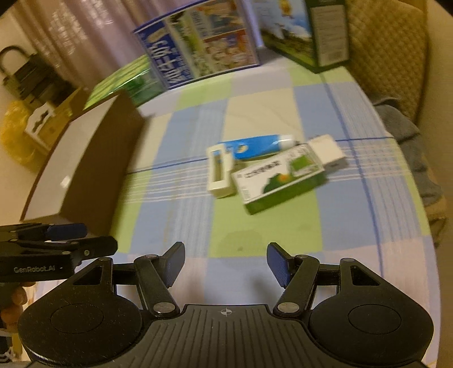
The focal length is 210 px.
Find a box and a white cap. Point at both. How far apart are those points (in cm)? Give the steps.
Box: pixel (307, 31), depth ≈ 32.0 cm
White cap: pixel (286, 141), depth ≈ 30.7 cm
Offset in the image plane ≈ 27.1 cm
Depth offset = 32.0 - 30.7 = 1.3 cm
Distance = √(offset in the image plane² + depth offset²) = √(27.1² + 1.3²) = 27.1 cm
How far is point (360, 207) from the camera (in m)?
0.24
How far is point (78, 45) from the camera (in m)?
1.05
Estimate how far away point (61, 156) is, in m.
0.46
